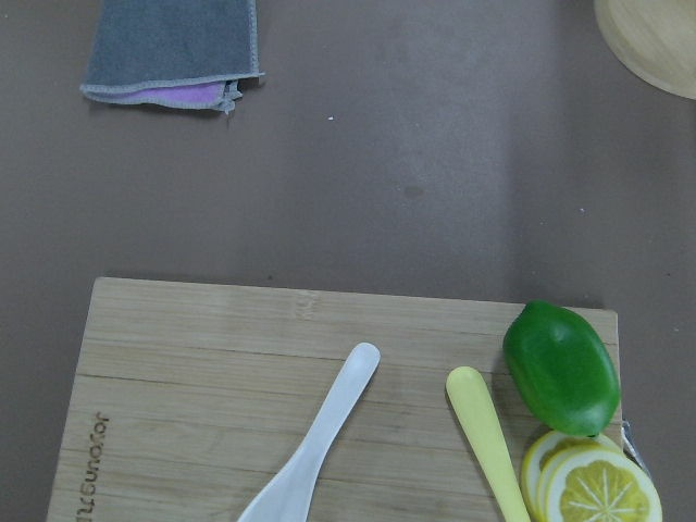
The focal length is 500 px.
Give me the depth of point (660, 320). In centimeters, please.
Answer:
31.0 centimeters
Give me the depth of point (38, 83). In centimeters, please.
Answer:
39.2 centimeters
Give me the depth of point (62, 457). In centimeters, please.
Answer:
30.7 centimeters
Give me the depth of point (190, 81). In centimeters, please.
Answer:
37.0 centimeters
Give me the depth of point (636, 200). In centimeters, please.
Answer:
33.0 centimeters
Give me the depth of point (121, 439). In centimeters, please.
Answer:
30.7 centimeters
